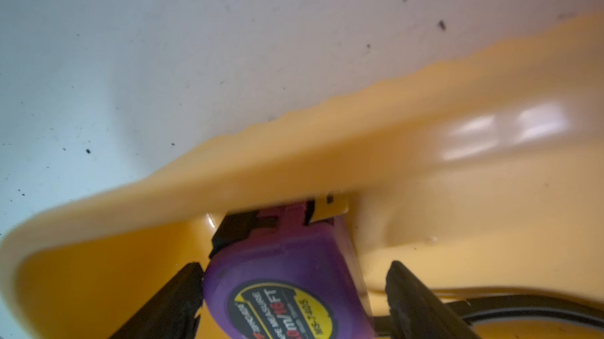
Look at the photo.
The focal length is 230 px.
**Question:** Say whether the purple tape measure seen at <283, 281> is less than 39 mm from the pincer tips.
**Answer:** Yes.

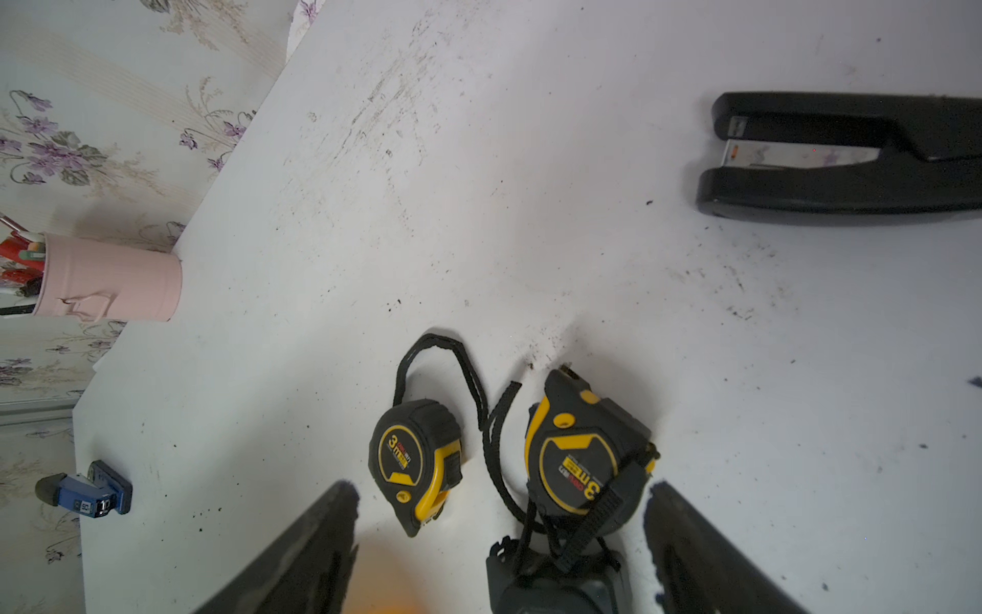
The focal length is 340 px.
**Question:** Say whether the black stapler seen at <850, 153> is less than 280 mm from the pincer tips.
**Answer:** Yes.

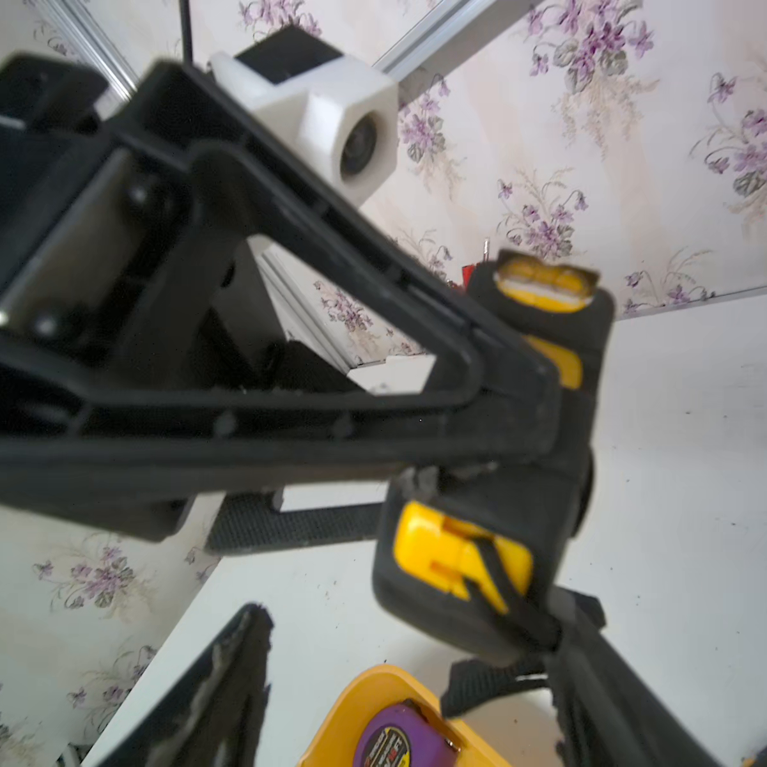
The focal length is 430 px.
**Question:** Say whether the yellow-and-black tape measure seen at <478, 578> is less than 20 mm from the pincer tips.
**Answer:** No.

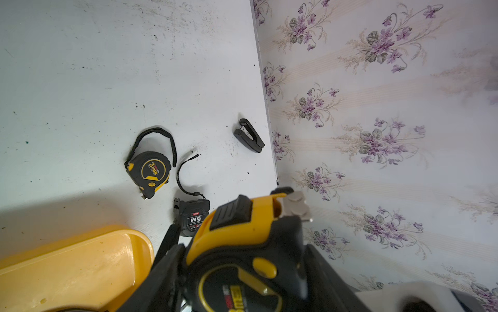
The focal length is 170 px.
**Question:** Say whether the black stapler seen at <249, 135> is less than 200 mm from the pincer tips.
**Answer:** No.

